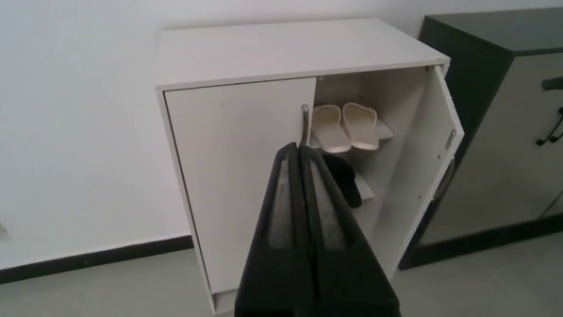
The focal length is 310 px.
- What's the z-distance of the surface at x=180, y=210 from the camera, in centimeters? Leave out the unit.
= 96.3
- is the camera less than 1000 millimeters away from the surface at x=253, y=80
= yes
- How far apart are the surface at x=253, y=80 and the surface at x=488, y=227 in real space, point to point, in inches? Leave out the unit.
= 41.0
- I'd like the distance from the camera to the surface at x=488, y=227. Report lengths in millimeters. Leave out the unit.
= 1078
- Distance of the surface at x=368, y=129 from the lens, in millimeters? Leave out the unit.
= 708
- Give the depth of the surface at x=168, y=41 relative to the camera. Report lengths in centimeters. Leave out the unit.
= 57.9
